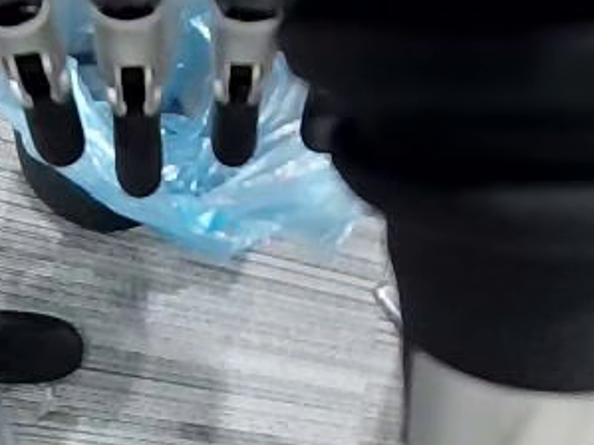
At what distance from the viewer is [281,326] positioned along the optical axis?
0.648m

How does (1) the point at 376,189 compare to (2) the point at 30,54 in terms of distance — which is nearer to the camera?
(1) the point at 376,189

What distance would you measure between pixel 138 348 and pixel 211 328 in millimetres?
81

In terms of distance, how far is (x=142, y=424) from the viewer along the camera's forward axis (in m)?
0.560

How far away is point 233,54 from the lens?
0.151 metres

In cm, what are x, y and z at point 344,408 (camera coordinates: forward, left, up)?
(67.3, -5.4, -20.8)

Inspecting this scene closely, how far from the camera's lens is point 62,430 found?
0.521 metres

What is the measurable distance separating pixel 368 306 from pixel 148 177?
0.565 meters

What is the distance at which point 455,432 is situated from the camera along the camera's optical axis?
6.8 centimetres

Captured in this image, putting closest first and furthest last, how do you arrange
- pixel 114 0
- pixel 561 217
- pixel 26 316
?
pixel 561 217
pixel 114 0
pixel 26 316

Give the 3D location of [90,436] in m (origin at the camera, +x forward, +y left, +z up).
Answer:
(0.534, 0.195, -0.203)

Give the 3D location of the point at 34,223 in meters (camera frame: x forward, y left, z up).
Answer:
(0.534, 0.244, 0.001)

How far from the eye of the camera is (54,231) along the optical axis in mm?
542

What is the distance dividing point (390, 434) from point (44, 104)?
642 millimetres

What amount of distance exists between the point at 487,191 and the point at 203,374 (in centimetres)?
57.4

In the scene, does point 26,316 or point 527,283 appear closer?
point 527,283

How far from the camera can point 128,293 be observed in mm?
570

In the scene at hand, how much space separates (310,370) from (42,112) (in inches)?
21.84

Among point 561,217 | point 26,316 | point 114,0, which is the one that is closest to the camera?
point 561,217

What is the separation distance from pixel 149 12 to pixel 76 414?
0.496 metres

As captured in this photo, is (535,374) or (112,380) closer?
(535,374)

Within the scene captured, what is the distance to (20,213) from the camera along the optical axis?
1.734 ft

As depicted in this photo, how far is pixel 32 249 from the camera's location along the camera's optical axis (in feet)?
1.739
